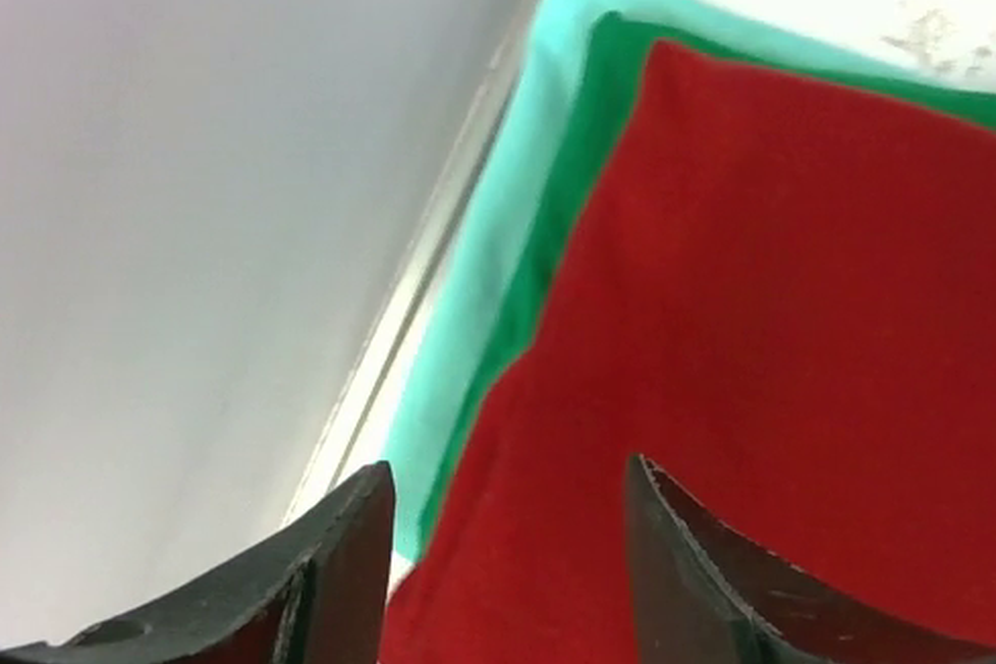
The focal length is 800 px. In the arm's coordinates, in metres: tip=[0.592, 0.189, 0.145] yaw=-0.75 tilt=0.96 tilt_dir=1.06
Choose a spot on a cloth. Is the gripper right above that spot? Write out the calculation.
Cloth: pixel (854, 308)
Spot straight below the gripper: (593, 462)
Error right in the image ≈ 0.067 m
Error up in the image ≈ 0.039 m
Image right, in the arm's axes = (cos(yaw), sin(yaw)) = (cos(-0.75), sin(-0.75)) = (0.732, -0.682)
Image up, in the arm's axes = (-sin(yaw), cos(yaw)) = (0.682, 0.732)
Move = error right × image right + error up × image up = 0.067 × (0.732, -0.682) + 0.039 × (0.682, 0.732) = (0.076, -0.017) m
New position = tip + move = (0.592, 0.189) + (0.076, -0.017) = (0.668, 0.172) m
Distance to move = √(0.076² + (-0.017)²) = 0.078 m
Lined up (within 0.02 m)? 0.078 ≥ 0.02, so no
